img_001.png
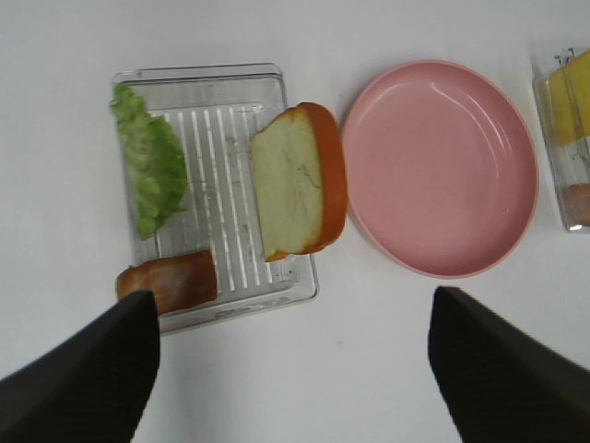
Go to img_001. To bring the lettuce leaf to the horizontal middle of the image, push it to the right.
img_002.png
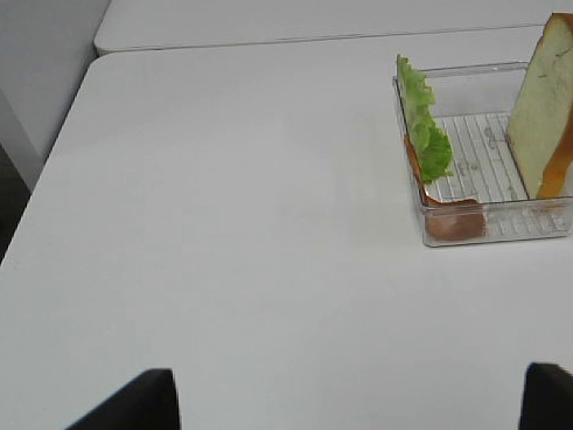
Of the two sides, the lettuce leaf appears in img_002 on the right.
